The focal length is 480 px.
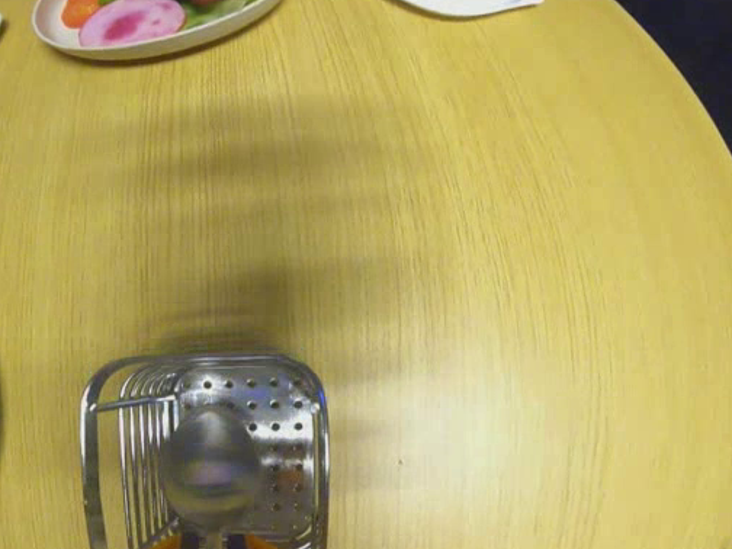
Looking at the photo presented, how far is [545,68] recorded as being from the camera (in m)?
0.30

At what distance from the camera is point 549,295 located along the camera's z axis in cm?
24.8

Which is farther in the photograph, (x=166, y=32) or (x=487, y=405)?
(x=166, y=32)

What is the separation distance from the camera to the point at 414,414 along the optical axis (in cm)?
22.4

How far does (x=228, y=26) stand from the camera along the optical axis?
0.871 ft

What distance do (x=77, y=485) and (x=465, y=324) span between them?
22.9 cm

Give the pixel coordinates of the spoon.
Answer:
[211,469]

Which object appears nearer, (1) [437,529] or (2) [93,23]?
(1) [437,529]

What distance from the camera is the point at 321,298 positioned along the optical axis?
0.777 ft

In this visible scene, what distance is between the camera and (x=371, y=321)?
0.23m

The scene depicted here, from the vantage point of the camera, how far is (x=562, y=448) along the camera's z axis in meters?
0.23

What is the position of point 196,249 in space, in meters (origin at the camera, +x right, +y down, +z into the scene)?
(-0.087, -0.017, 0.239)

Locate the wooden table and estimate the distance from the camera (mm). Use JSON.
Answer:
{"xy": [513, 295], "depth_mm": 246}

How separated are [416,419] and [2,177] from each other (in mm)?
305

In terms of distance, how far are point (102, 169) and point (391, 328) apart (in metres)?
0.20

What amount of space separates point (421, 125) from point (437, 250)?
0.292ft

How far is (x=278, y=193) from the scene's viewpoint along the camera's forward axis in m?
0.25

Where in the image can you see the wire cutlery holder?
(281, 419)

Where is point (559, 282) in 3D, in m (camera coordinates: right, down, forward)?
(0.109, 0.000, 0.251)

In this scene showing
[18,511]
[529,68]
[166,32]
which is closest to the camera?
[18,511]
